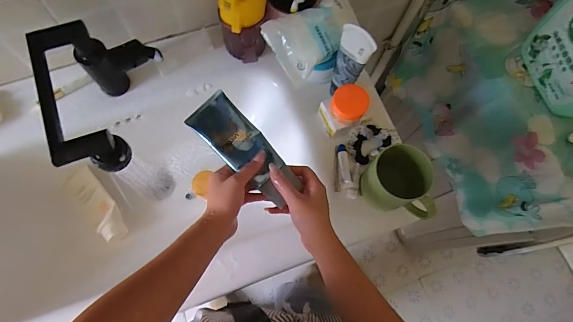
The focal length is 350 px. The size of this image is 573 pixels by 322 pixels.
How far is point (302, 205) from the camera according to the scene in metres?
0.47

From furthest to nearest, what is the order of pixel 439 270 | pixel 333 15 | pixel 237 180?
pixel 439 270, pixel 333 15, pixel 237 180

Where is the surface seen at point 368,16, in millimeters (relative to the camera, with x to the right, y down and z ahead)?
(196, -348, 844)

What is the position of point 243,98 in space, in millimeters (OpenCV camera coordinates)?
(-86, -124, 686)

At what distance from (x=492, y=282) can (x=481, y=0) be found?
114.4 cm

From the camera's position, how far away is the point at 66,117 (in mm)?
583

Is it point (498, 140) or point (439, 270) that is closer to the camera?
point (498, 140)

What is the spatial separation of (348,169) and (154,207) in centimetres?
39.5

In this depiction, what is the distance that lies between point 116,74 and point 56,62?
12.2 centimetres

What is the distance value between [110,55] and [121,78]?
55mm

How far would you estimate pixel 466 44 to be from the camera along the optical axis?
75.7 centimetres

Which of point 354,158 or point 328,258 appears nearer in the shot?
point 328,258

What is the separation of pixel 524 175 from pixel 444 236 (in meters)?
0.49

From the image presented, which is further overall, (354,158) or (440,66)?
(440,66)

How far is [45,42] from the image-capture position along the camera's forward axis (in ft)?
1.50

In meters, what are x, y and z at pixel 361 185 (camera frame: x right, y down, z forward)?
(0.124, 0.041, 0.583)

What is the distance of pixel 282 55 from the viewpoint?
569 millimetres

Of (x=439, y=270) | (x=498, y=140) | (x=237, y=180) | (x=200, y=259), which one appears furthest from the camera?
(x=439, y=270)

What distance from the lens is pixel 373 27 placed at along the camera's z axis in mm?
896

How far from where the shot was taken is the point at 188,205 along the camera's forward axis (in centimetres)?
72.4

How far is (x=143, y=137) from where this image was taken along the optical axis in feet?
2.20

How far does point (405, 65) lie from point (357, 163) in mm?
461

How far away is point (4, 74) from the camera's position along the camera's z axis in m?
0.59
